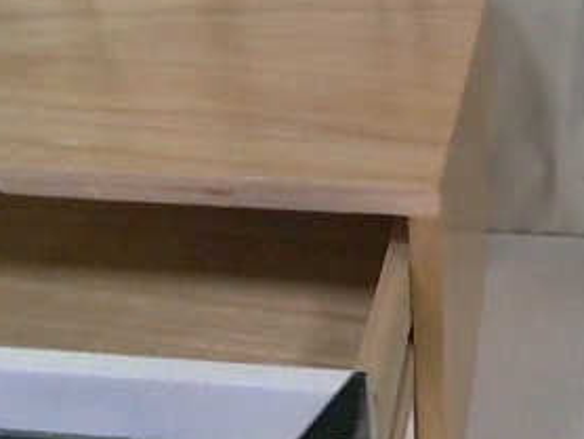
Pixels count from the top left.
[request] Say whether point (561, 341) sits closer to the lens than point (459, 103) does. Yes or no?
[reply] No.
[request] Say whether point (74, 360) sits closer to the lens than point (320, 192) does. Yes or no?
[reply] Yes.
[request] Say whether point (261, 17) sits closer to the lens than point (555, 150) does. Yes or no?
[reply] Yes.
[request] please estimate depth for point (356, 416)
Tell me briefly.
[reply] 9cm from the camera.
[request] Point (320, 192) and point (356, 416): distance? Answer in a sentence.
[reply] They're about 20cm apart.
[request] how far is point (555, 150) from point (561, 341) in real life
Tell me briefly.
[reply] Close to 14cm.
